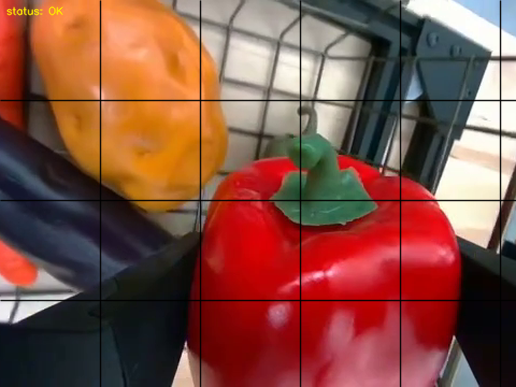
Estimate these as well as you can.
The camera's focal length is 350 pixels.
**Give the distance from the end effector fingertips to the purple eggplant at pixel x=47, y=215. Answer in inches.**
4.1 inches

